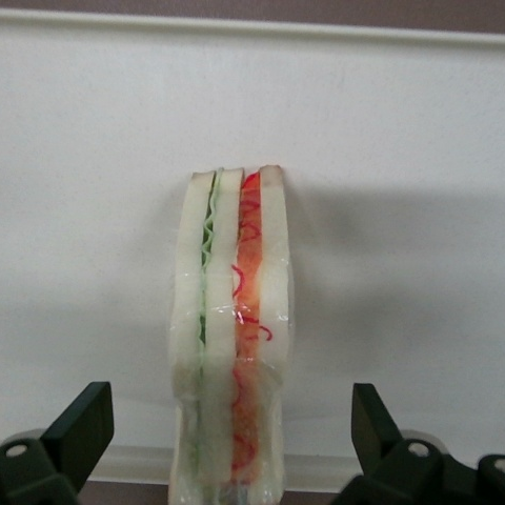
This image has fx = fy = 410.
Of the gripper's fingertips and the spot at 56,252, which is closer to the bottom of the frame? the gripper's fingertips
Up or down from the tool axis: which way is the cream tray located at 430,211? up
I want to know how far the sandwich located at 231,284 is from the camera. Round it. 0.16 metres
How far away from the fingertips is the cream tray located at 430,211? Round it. 0.14 metres
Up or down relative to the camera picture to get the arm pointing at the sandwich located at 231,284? up
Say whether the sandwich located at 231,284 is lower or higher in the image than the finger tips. higher
